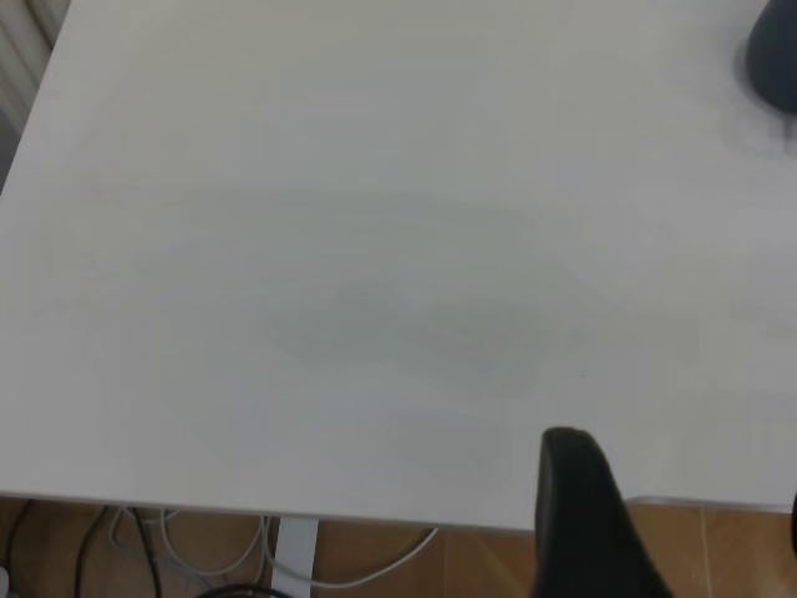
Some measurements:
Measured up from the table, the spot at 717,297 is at 0.0 cm.
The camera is 45.3 cm above the table.
